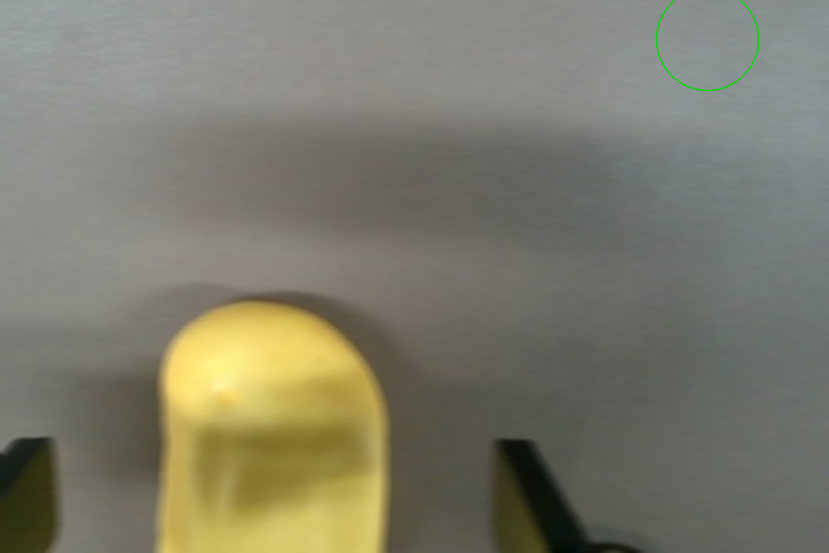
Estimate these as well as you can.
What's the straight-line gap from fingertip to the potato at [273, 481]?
0.015 m

